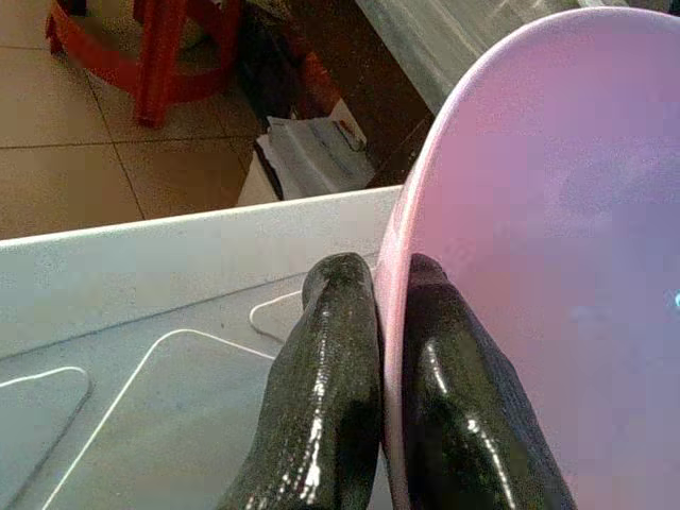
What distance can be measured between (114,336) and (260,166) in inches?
31.90

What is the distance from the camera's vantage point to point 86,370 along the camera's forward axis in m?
0.097

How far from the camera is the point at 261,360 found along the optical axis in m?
0.120

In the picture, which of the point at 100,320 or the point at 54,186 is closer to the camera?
the point at 100,320

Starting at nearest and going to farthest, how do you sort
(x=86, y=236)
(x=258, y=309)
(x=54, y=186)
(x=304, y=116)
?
(x=86, y=236), (x=258, y=309), (x=54, y=186), (x=304, y=116)

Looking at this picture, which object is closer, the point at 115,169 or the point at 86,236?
the point at 86,236

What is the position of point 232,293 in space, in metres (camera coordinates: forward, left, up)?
(0.123, 0.030, -0.012)

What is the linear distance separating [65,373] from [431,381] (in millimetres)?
81

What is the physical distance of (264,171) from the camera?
0.869 metres

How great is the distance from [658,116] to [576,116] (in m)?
0.022

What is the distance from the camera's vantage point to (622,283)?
14.4 centimetres

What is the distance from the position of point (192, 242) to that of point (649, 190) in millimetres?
137

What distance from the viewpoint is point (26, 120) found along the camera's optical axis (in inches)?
34.87

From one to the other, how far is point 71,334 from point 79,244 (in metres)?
0.021

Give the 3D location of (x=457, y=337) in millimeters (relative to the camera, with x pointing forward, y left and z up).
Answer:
(63, -17, -13)

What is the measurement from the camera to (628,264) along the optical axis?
0.468 feet

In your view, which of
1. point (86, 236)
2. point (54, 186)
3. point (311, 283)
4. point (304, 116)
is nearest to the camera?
point (311, 283)

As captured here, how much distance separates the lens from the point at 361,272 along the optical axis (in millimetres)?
78

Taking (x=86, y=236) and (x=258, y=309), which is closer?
(x=86, y=236)

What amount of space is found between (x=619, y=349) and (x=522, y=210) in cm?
6.0

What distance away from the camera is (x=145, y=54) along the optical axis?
88.7 cm

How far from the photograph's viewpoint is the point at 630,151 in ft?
0.410

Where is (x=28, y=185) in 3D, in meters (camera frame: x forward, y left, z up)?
(0.832, 0.603, 0.130)
